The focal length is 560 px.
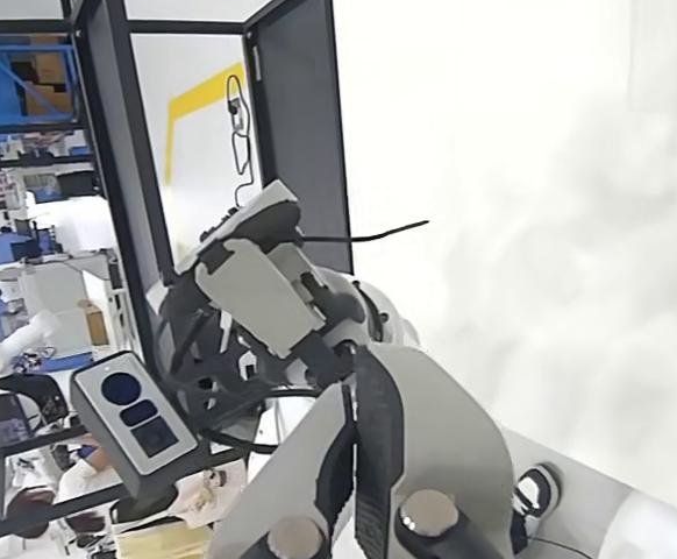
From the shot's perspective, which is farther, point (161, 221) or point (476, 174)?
point (161, 221)

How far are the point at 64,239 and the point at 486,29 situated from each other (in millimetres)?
4084

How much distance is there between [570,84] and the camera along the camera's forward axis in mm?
373

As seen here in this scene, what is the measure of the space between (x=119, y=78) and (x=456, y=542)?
3.025 feet

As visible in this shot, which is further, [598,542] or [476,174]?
[598,542]

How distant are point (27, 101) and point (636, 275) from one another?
4.199 m

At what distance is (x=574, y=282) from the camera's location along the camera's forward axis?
0.392m

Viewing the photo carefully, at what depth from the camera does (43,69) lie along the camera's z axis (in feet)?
12.410

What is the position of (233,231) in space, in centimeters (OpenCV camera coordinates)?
(-3.6, -1.4, 18.8)

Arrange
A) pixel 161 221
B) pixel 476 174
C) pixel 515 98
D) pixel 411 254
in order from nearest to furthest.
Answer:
pixel 515 98
pixel 476 174
pixel 411 254
pixel 161 221

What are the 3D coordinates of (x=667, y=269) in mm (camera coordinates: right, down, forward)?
(198, -5, 331)

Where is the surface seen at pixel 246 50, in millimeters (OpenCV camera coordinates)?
(-198, -462, 1221)

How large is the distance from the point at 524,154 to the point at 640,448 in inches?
8.84

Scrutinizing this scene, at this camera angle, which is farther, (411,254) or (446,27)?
(411,254)

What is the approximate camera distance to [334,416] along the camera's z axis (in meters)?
0.112

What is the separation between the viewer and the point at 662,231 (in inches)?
13.03

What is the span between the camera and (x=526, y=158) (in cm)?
41.4

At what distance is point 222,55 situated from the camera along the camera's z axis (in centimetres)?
235.0

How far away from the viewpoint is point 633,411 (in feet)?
1.191

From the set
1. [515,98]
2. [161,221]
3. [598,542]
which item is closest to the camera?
[515,98]

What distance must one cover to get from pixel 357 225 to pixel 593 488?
2.568ft

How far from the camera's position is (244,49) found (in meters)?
1.221

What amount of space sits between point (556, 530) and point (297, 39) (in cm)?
109.5
